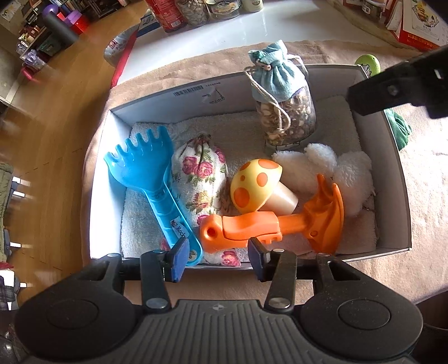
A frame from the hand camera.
In image terms, the vertical direction the orange shovel @ 252,227 must move to reach the white box @ 195,92 is up.
Measured against the blue rake @ 146,167, the spotted mushroom @ 254,184 falls to the right in the image.
With the white plush @ 336,167 as the reference, the spotted mushroom @ 254,184 lies to the left in the picture.
Since the blue rake @ 146,167 won't move, the orange shovel @ 252,227 must go to the left in the image to meet it.
The floral pouch @ 198,179 is offset from the spotted mushroom @ 254,184, in the camera's directions, by 5 cm left, 1 cm up and 2 cm forward.
Toward the white box @ 195,92, the blue rake @ 146,167 must move in the image in this vertical direction: up.
